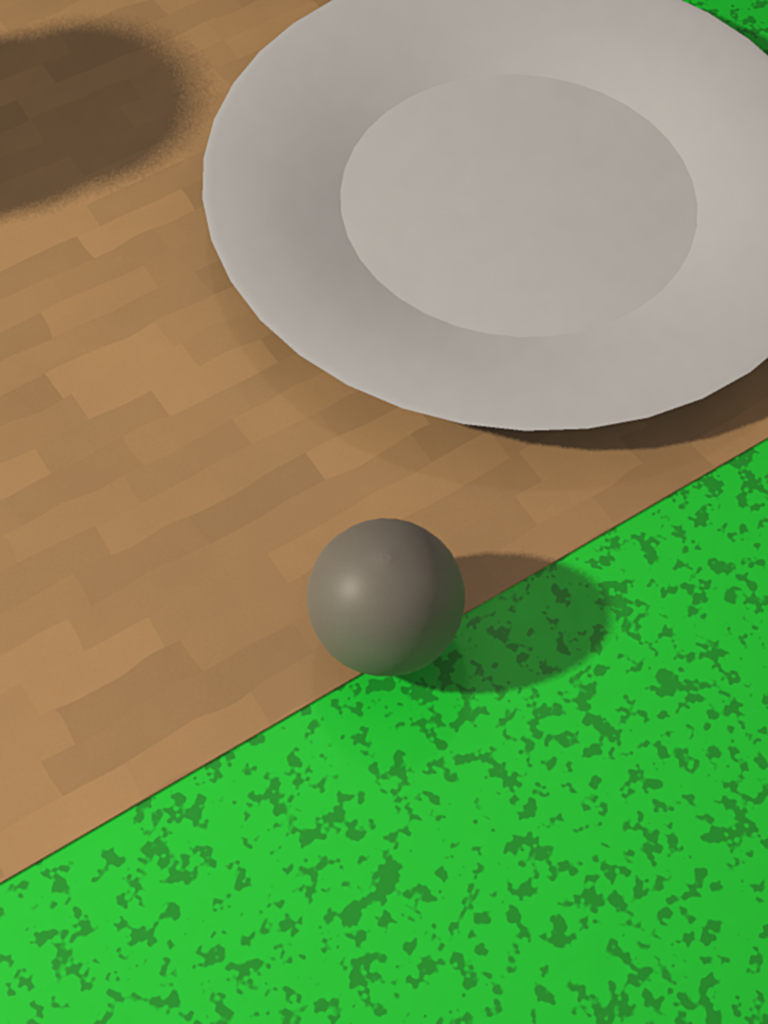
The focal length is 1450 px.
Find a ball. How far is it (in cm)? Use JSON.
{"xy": [385, 597], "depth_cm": 37.0}
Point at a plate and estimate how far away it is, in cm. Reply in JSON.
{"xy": [503, 204], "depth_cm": 49.2}
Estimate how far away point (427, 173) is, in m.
0.499
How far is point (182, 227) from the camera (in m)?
0.491
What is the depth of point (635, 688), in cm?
40.3
